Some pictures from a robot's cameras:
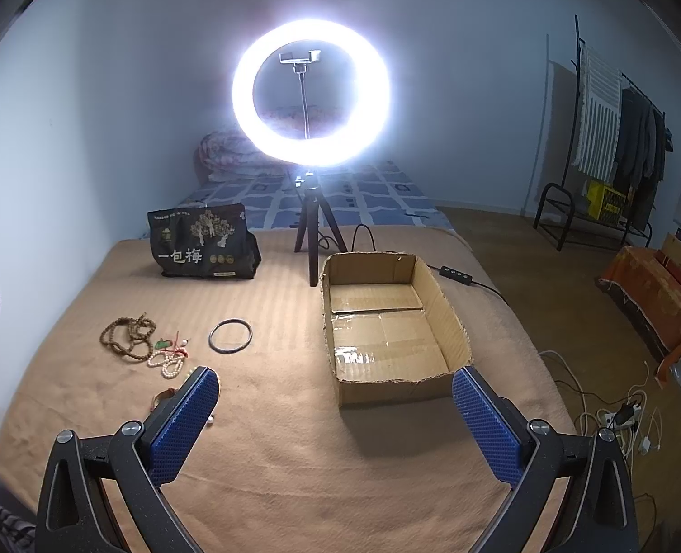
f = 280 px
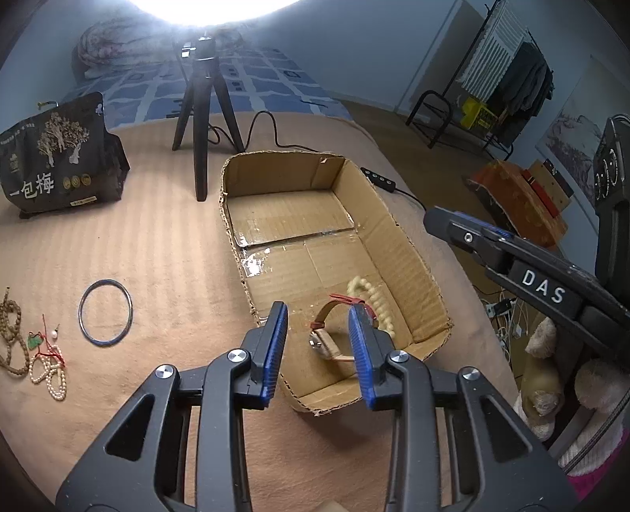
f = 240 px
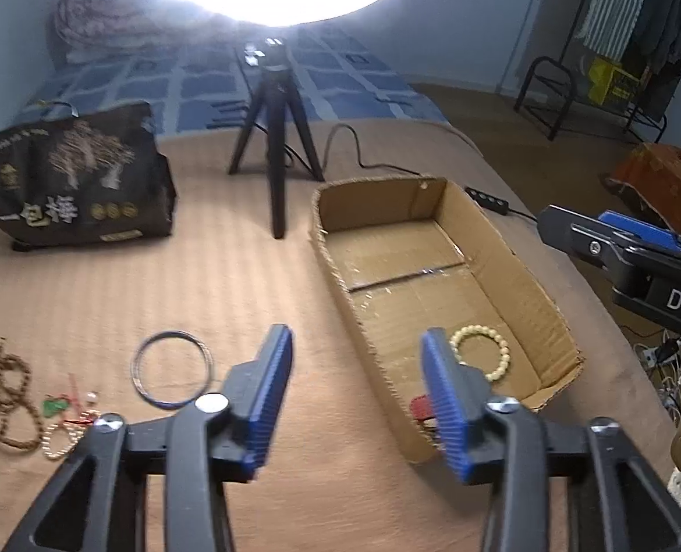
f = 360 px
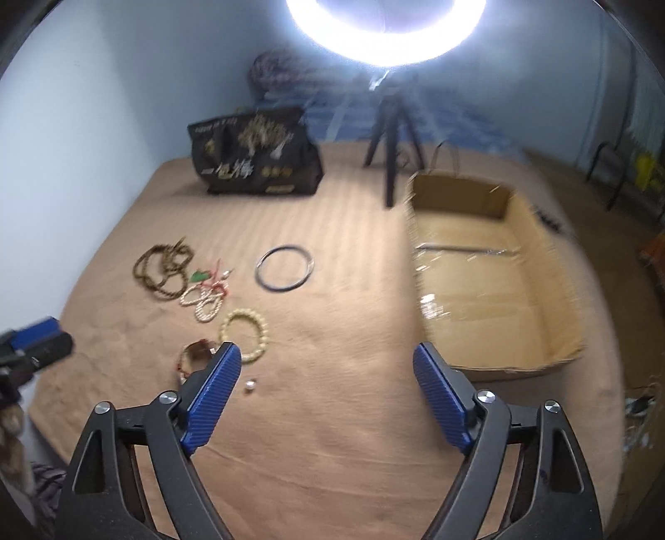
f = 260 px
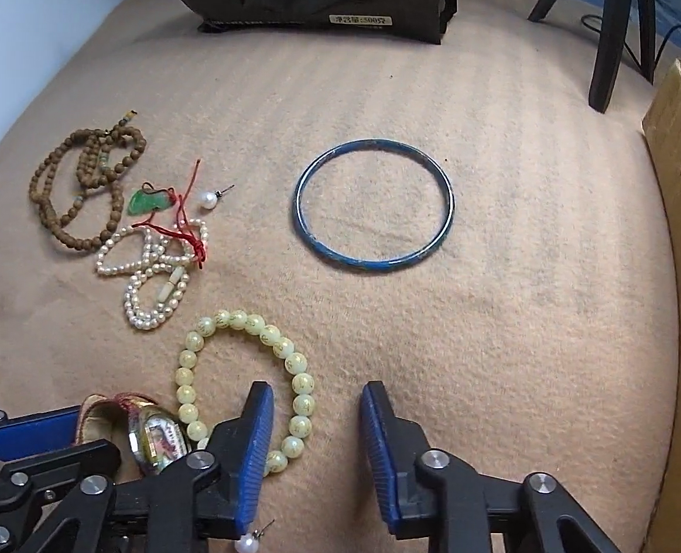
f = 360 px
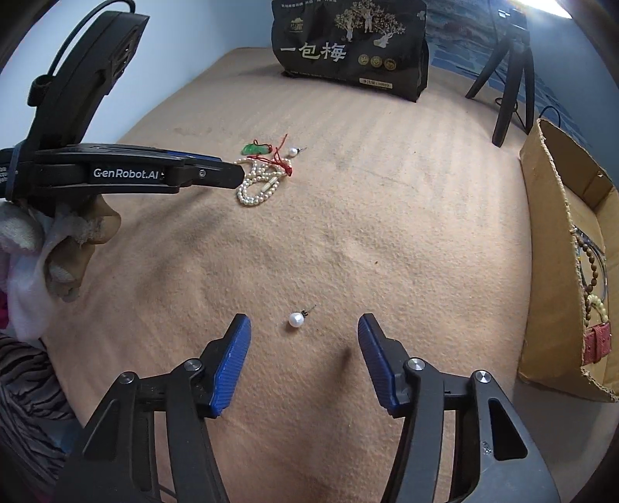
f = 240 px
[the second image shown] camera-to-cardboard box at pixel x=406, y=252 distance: 0.258 metres
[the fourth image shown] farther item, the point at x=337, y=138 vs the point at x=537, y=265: the point at x=337, y=138
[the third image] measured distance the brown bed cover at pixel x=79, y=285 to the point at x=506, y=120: 1.869 metres
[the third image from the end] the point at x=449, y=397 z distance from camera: 0.071 metres
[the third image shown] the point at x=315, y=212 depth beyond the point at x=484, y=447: 0.251 metres
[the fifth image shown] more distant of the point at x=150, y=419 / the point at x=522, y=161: the point at x=522, y=161
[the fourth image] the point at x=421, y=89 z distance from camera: 1.000 metres
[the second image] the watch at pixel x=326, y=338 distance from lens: 0.208 metres
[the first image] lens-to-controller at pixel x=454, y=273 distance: 0.538 metres
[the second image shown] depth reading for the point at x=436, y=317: 0.226 metres
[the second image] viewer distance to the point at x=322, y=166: 0.313 metres
